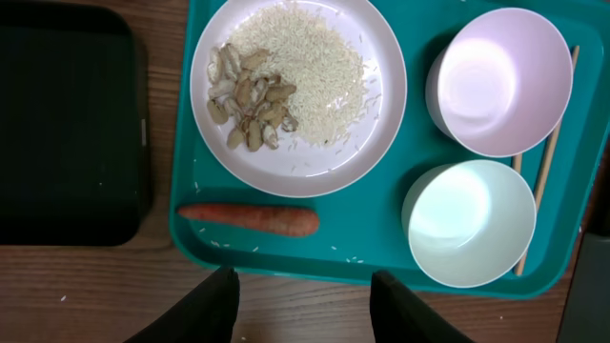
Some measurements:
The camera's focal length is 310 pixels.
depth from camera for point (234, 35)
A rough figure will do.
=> 26 cm from the camera.
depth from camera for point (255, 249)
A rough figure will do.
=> 31 cm from the camera.
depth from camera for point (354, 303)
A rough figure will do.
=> 33 cm from the camera.
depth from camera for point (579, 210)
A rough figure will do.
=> 32 cm from the camera.
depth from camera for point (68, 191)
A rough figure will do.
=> 28 cm from the camera.
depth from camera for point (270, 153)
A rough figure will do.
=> 29 cm from the camera.
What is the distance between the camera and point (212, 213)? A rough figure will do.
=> About 27 cm from the camera.
